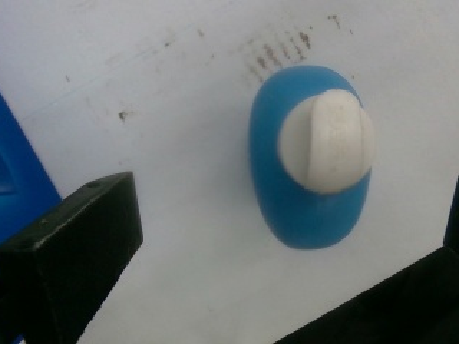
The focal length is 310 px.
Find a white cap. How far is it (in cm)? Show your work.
Location: (327, 134)
Edge pixels: (283, 165), (370, 121)
Span in the image = √((370 - 283)² + (165 - 121)²) = 97 px
True span ≈ 3.1 cm
Distance from the camera = focal length × true span / span in the image = 310 × 3.1 / 97 = 9.9 cm
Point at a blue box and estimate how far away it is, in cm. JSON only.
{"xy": [6, 191], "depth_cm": 22.4}
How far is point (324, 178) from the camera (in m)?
0.10
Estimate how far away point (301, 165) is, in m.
0.10
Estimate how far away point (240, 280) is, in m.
0.29
